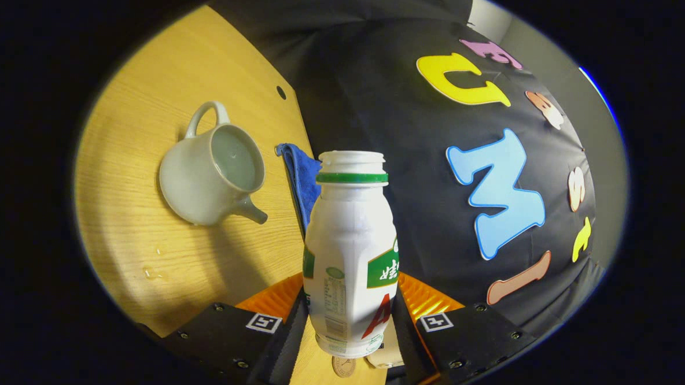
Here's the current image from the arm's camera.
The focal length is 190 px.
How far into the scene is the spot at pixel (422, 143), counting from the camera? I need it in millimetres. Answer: 428 millimetres.
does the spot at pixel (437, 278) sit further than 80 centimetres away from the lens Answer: No.
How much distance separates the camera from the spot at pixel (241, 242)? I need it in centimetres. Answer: 19.6 centimetres.
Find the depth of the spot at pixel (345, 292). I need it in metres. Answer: 0.084 metres.
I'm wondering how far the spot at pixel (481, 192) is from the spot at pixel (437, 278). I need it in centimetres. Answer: 28.8 centimetres.
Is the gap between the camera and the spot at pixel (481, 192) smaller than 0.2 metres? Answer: No.
